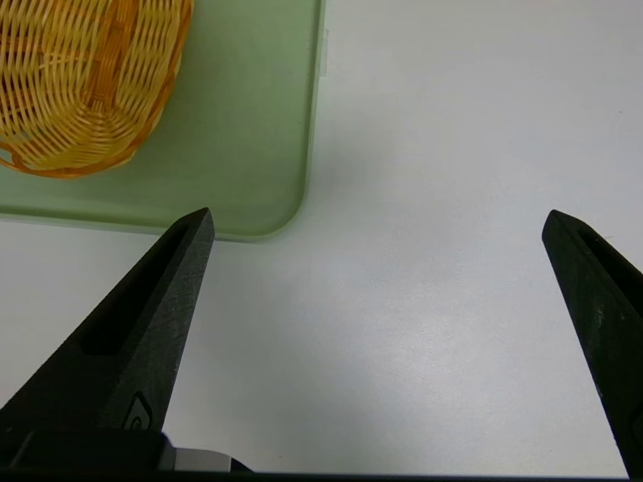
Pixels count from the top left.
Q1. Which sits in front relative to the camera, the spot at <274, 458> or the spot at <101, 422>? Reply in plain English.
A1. the spot at <101, 422>

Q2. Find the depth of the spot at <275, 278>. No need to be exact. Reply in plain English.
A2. It's about 29 centimeters away.

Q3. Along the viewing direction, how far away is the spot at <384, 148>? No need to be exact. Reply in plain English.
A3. About 28 centimeters from the camera.

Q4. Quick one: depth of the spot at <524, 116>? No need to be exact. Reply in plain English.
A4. The depth is 28 centimeters.

